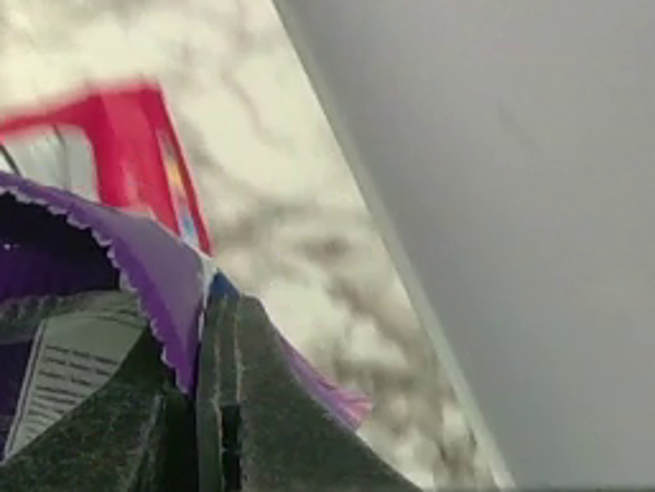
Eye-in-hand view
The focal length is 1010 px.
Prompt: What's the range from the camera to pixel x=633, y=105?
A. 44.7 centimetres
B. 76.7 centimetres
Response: A

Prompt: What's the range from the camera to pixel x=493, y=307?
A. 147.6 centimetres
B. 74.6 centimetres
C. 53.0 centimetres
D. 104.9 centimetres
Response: C

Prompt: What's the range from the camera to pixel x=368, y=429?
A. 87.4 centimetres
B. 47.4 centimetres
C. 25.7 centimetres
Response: B

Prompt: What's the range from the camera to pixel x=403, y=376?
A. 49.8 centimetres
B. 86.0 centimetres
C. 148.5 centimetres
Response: A

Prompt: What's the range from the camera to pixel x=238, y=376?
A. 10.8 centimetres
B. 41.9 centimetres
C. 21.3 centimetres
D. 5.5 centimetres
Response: A

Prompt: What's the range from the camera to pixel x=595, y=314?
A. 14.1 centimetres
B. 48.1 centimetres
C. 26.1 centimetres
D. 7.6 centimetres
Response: B

